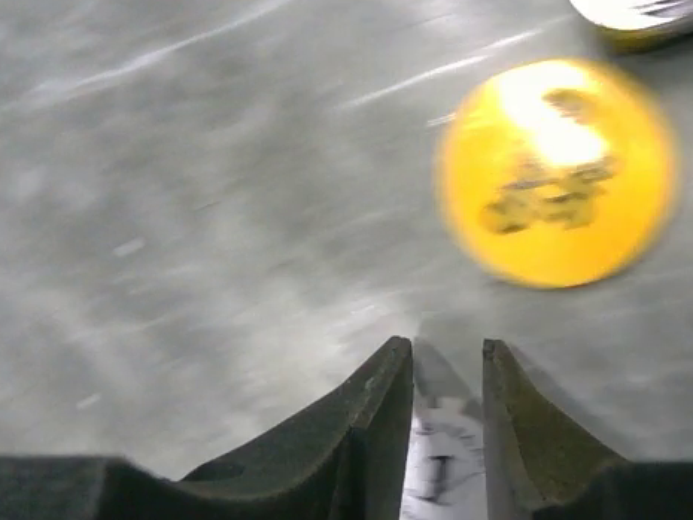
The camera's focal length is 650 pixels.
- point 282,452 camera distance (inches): 3.3
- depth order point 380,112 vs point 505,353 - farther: point 380,112
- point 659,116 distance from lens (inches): 5.2
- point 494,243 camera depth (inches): 5.7
